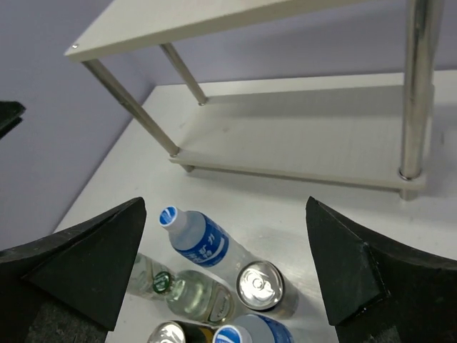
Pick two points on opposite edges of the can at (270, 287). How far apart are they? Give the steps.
Real size ≈ 5.2 cm
Opposite edges: (250, 309), (283, 275)
Size in pixels = sqrt((283 - 250)^2 + (309 - 275)^2) = 47 px
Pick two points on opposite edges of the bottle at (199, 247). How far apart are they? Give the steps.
Real size ≈ 6.1 cm
Opposite edges: (190, 260), (218, 225)
Size in pixels = sqrt((218 - 190)^2 + (260 - 225)^2) = 45 px
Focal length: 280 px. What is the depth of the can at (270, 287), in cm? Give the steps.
Distance = focal length * real size / size in pixels = 280 * 5.2 / 47 = 31.0 cm
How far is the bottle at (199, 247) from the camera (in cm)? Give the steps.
Distance = focal length * real size / size in pixels = 280 * 6.1 / 45 = 38.0 cm
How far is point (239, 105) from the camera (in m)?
0.638
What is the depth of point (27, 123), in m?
0.712
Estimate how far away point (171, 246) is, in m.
0.585
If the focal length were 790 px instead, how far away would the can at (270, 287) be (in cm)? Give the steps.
Distance = focal length * real size / size in pixels = 790 * 5.2 / 47 = 87.4 cm
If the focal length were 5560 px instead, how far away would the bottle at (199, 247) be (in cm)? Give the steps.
Distance = focal length * real size / size in pixels = 5560 * 6.1 / 45 = 753.7 cm
